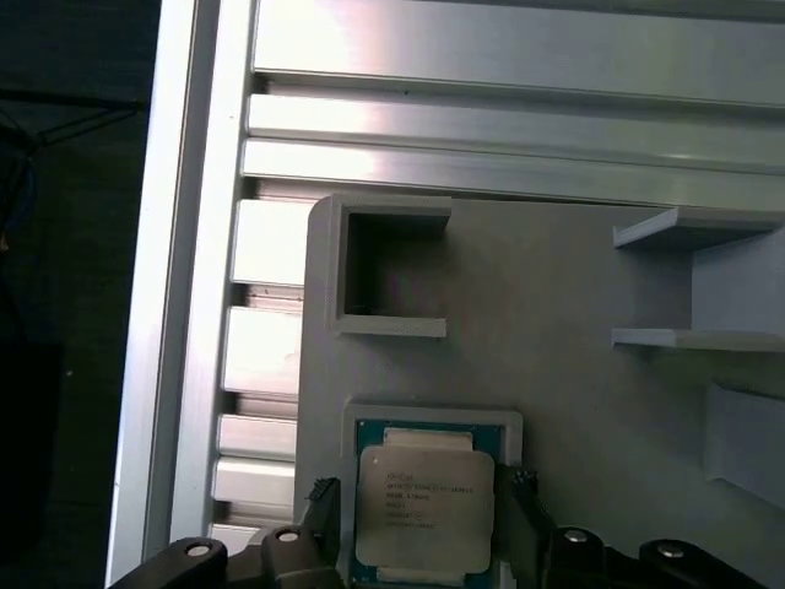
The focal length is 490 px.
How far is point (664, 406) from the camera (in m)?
0.166
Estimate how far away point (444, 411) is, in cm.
15.8
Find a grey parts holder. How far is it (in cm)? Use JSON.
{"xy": [734, 250], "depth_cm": 14.5}
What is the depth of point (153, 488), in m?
0.179
